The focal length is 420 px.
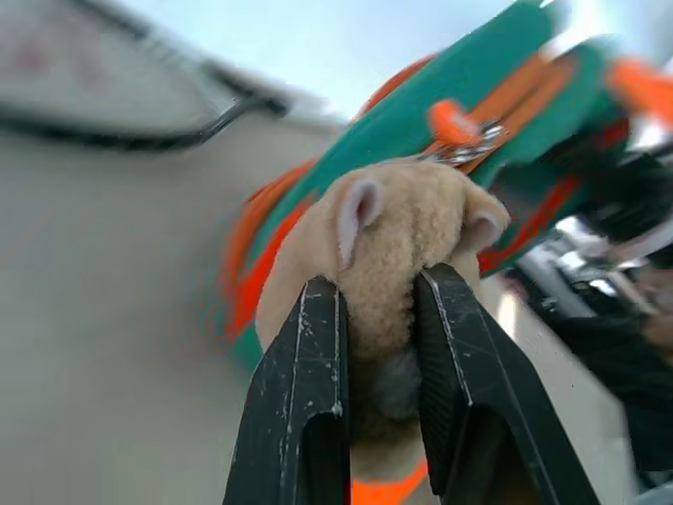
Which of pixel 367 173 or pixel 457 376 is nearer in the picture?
pixel 457 376

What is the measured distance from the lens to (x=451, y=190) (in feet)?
0.300

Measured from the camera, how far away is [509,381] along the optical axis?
61 millimetres

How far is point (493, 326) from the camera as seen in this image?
69 millimetres

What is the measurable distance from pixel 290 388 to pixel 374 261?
0.031 m

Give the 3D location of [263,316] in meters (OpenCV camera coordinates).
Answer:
(-0.018, 0.015, 0.100)

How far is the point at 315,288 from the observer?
0.081m

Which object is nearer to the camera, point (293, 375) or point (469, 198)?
point (293, 375)

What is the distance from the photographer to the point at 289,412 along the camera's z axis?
0.193 ft

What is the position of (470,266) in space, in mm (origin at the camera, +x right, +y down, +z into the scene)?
(31, 3, 95)

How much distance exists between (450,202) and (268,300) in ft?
0.155

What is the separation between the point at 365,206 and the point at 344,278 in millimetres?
15

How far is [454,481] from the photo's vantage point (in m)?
0.064

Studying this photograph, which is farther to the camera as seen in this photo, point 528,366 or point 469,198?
point 469,198

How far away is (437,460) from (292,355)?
2.9 centimetres

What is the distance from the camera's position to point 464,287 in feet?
0.252

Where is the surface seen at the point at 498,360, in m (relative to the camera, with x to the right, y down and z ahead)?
(0.025, 0.016, 0.064)

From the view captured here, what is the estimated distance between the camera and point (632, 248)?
21.8cm

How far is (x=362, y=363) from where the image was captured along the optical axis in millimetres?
80

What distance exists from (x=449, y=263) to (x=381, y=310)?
20 millimetres

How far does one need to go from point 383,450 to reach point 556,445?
0.118 feet
